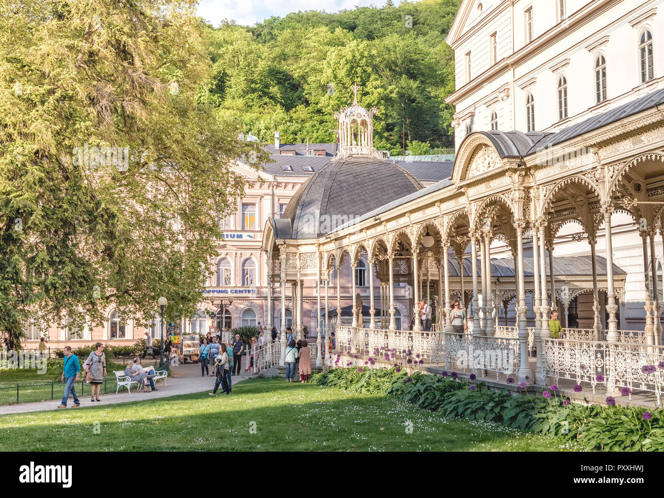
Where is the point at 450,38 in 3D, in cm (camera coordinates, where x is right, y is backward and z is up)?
(686, -3938, 1212)

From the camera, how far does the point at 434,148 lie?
72821 millimetres

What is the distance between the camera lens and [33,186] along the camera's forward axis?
2148 cm

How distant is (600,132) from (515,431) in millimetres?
4670

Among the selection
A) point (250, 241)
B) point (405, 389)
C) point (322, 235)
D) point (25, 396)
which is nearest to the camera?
point (405, 389)

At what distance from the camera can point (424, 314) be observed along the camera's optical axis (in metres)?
24.0

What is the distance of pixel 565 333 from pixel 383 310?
1089cm

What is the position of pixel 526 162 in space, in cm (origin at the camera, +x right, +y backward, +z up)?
(353, -1240, 157)

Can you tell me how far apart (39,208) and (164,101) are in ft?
20.4

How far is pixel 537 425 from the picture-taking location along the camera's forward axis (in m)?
9.94

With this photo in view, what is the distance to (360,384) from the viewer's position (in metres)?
17.6

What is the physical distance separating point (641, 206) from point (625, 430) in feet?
22.2

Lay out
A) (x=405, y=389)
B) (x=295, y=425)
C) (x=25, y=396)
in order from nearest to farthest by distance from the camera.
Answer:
(x=295, y=425), (x=405, y=389), (x=25, y=396)

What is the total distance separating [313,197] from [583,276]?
11.1 m

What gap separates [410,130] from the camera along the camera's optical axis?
7307 cm

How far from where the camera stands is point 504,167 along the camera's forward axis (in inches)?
495

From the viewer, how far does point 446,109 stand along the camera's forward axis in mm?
69634

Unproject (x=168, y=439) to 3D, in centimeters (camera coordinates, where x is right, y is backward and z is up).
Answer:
(-267, -1117, -312)

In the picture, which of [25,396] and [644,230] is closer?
[644,230]

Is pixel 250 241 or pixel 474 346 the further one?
pixel 250 241

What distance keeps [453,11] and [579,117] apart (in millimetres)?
55890

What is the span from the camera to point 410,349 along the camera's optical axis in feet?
59.6

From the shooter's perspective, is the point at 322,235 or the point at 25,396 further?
the point at 322,235
